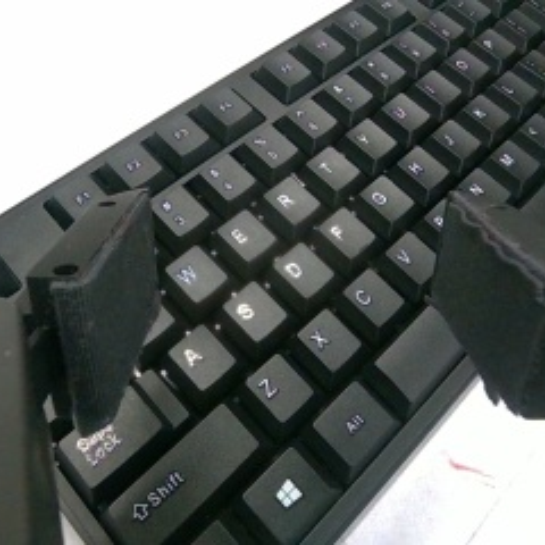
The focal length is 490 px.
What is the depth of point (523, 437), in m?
0.144
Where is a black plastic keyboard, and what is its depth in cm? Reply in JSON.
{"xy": [518, 103], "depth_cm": 17.7}
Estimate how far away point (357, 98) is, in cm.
17.1
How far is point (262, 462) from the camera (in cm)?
12.1
